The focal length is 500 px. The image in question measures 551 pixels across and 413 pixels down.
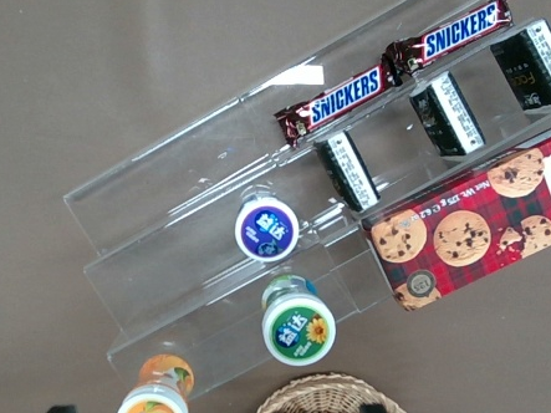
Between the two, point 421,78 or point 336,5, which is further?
point 336,5

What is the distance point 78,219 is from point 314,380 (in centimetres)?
33.4

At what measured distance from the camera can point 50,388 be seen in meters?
0.58

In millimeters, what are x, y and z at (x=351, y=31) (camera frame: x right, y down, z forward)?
(81, -187, 551)

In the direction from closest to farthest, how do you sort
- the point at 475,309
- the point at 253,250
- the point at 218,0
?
the point at 253,250, the point at 218,0, the point at 475,309

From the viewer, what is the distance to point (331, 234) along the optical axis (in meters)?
0.51

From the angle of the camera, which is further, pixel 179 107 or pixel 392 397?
pixel 392 397

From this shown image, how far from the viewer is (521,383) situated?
24.17 inches

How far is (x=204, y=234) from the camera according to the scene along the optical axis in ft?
1.85

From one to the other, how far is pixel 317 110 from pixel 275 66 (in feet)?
0.44

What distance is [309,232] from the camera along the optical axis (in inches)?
21.33

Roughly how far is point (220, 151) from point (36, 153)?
20.6cm

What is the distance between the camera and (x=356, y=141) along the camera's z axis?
0.57 meters

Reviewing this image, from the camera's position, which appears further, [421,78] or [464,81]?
[464,81]

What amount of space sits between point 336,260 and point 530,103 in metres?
0.22

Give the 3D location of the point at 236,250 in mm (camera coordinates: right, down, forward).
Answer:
(-45, 51, 568)

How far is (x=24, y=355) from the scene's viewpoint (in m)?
0.58

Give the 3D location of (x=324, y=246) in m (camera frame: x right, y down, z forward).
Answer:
(0.045, 0.038, 0.463)

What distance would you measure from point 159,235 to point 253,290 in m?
0.13

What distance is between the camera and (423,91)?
1.425ft

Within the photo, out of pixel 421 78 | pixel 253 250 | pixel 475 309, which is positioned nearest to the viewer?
pixel 253 250

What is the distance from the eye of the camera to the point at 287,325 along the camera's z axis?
1.183 ft

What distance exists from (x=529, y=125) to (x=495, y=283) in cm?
20.8
